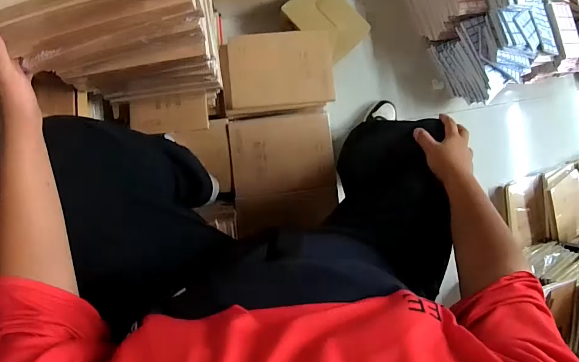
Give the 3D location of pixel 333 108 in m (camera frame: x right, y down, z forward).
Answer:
(0.139, -0.220, 1.143)

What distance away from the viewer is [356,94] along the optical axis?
3.819 ft

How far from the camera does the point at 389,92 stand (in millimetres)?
1192

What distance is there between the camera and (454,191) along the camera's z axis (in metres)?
0.532

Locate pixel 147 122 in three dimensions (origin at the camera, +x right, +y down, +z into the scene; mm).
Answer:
(-336, -131, 837)

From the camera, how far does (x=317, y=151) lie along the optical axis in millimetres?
944

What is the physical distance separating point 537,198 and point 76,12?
144.8cm

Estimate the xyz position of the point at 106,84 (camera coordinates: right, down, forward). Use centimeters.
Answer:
(-37.6, -19.0, 68.8)

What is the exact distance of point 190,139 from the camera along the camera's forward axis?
3.035 feet

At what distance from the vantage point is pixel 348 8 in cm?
111.5

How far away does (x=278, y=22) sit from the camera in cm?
107.9

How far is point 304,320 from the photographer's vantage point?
1.044 ft

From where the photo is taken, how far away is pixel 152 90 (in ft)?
2.420
